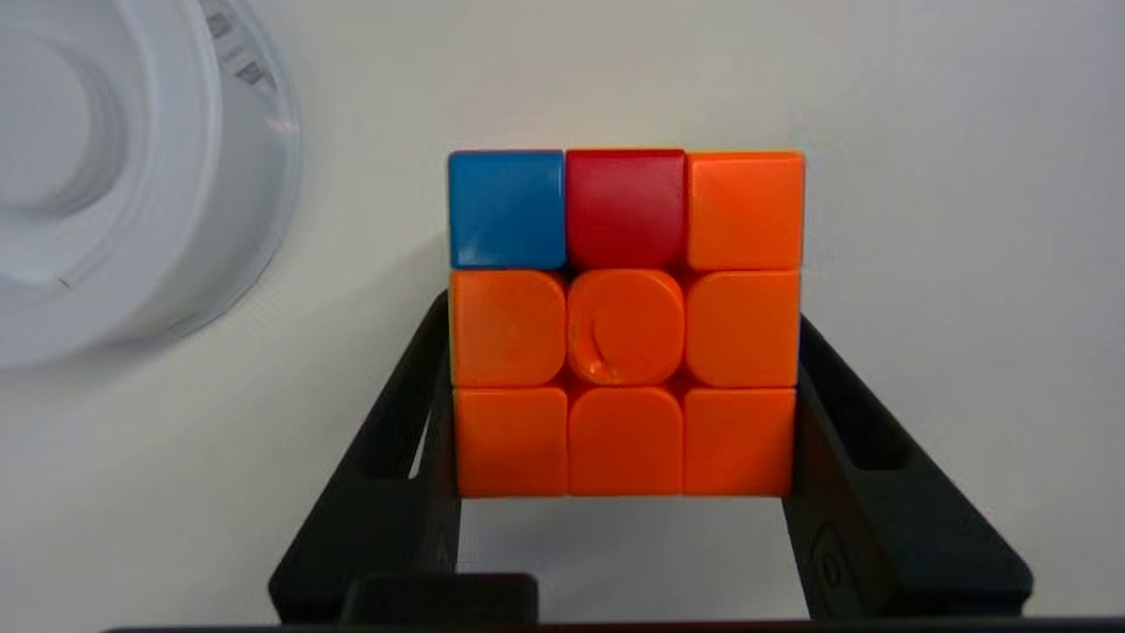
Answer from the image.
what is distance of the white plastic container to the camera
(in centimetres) 11.0 centimetres.
